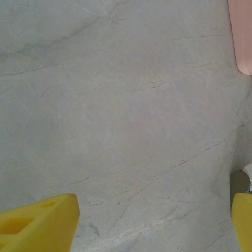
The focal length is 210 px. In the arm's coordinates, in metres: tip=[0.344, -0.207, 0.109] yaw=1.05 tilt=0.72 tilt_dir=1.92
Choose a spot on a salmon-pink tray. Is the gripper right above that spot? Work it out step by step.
Salmon-pink tray: at (248, 31)
Spot straight below the gripper: (101, 177)
Gap right in the picture ~ 0.151 m
Gap up in the picture ~ 0.147 m
Picture right, in the arm's axes = (cos(yaw), sin(yaw)) = (cos(1.05), sin(1.05)) = (0.498, 0.867)
Picture up, in the arm's axes = (-sin(yaw), cos(yaw)) = (-0.867, 0.498)
Move = gap right * picture right + gap up * picture up = 0.151 * (0.498, 0.867) + 0.147 * (-0.867, 0.498) = (-0.052, 0.204) m
Target = tip + move = (0.344, -0.207) + (-0.052, 0.204) = (0.292, -0.003) m
Distance to move = sqrt((-0.052)**2 + 0.204**2) = 0.211 m
Lined up (within 0.02 m)? 0.211 >= 0.02, so no
